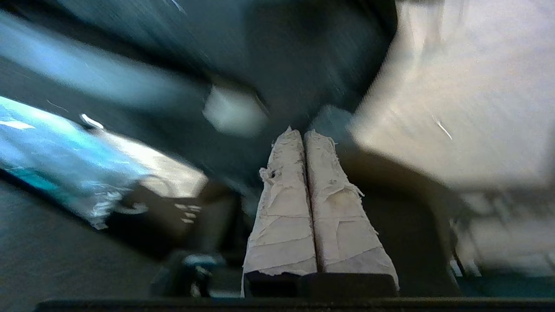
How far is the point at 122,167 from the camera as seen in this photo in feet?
1.738

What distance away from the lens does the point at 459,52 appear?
11.03 inches

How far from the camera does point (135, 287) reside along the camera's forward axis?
0.718 metres

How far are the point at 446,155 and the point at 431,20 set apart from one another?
227 mm

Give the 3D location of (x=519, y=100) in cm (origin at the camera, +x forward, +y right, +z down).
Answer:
(32.0, 28.0, -6.8)

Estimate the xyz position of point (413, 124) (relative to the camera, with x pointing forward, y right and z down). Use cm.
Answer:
(36.9, 18.0, -4.5)

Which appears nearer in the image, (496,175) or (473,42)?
(473,42)

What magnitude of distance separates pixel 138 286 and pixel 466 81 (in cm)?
82.5

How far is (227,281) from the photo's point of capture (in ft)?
1.076

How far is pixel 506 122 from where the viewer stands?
0.349 m

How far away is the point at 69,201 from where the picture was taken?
55.9 centimetres

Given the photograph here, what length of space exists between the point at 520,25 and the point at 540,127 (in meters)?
0.169

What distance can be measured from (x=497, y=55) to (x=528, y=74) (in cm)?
4.8

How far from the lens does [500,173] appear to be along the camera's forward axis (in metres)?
0.434

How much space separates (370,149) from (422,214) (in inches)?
6.64

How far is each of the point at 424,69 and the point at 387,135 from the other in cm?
11.1

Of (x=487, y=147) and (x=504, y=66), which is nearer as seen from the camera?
(x=504, y=66)

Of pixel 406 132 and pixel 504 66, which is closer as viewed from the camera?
pixel 504 66

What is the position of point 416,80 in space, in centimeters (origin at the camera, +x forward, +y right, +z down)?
(31.4, 15.7, -8.8)

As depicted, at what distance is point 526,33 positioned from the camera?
0.258 m

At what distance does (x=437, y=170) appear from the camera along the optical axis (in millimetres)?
446
